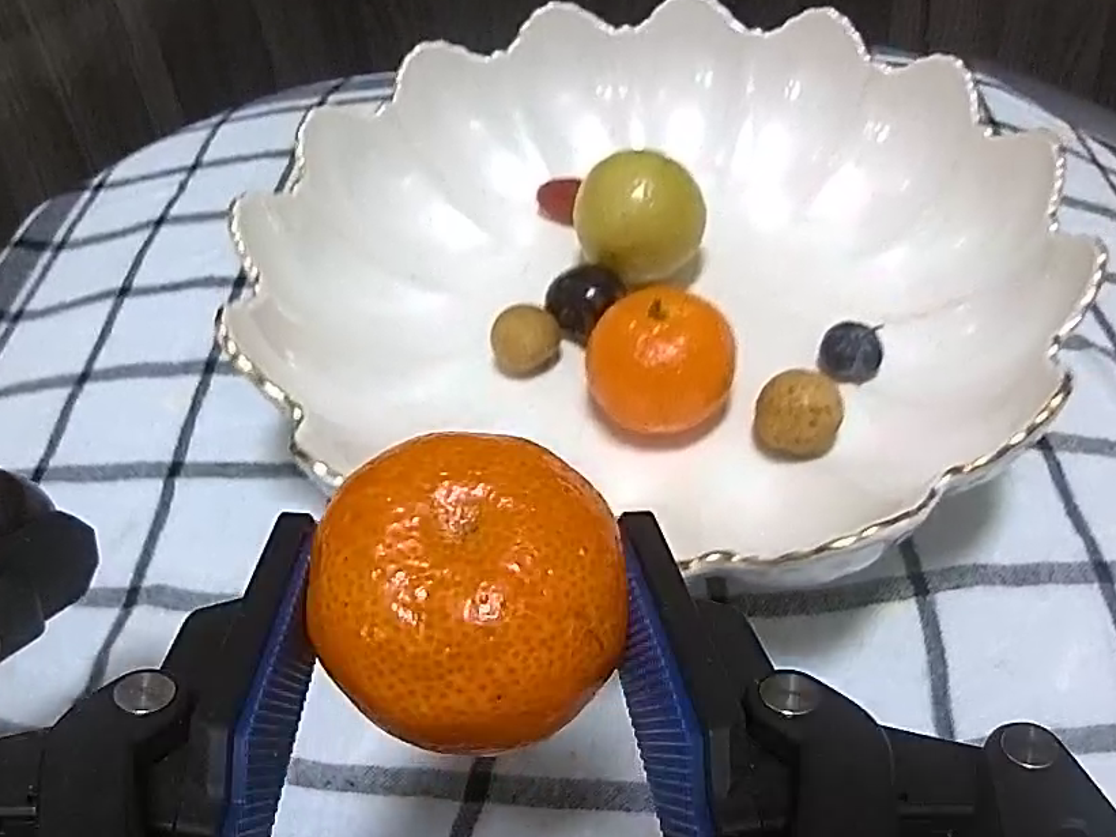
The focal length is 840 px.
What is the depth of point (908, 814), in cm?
6.0
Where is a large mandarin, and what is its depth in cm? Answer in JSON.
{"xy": [467, 592], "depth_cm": 9.1}
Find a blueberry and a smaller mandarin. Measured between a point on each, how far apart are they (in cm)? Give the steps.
Blueberry: at (851, 351), depth ≈ 24.8 cm
Smaller mandarin: at (660, 361), depth ≈ 23.7 cm
Difference across the image ≈ 6.7 cm
Depth difference = 24.8 − 23.7 = 1.1 cm
Straight-line distance = √(difference across the image² + depth difference²) = √(6.7² + 1.1²) = 6.8 cm
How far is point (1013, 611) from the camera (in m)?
0.184
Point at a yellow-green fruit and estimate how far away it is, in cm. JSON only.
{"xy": [640, 215], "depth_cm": 27.9}
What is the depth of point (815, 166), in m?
0.323
